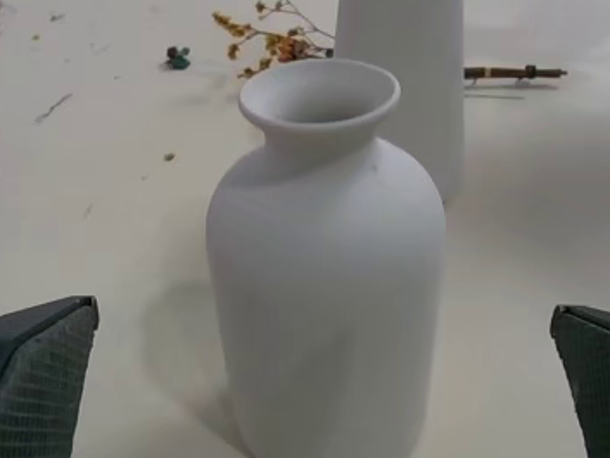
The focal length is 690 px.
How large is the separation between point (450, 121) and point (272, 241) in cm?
19.0

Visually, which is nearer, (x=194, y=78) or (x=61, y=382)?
(x=61, y=382)

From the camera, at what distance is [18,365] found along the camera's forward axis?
72 millimetres

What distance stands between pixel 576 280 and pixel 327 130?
0.696ft

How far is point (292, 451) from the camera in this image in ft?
0.751

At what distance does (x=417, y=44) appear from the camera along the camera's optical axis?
1.078 feet

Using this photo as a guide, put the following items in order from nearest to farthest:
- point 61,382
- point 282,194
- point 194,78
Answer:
1. point 61,382
2. point 282,194
3. point 194,78

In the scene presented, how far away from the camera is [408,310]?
0.200m

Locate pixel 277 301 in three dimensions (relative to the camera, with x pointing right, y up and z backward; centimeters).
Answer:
(-0.8, -2.1, -19.1)

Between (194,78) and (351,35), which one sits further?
(194,78)

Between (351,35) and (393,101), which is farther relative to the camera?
(351,35)

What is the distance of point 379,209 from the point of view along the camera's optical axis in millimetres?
190

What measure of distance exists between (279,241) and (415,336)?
0.054 metres

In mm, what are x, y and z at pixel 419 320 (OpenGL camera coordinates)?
(34, -28, -207)

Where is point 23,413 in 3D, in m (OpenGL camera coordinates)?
(-0.031, -0.020, -0.072)

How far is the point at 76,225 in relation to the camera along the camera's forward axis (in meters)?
0.409

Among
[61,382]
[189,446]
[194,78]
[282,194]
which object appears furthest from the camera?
[194,78]

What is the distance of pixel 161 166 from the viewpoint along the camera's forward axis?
46.5cm

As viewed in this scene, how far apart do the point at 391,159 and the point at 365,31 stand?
15.6 centimetres

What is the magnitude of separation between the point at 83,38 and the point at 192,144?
11.44 inches

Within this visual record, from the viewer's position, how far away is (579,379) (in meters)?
0.098

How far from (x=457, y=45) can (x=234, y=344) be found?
200 millimetres

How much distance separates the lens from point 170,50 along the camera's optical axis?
23.76 inches
